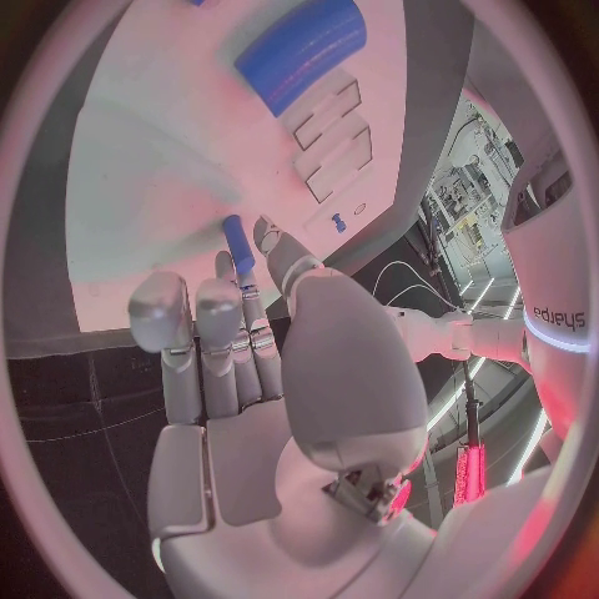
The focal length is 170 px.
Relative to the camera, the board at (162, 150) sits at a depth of 66 millimetres.
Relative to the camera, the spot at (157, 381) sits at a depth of 563 millimetres.
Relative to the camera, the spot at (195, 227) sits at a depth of 128 millimetres.
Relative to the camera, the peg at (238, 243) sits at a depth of 122 millimetres.
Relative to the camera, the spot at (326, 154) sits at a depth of 115 millimetres.
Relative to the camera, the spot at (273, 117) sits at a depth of 87 millimetres.
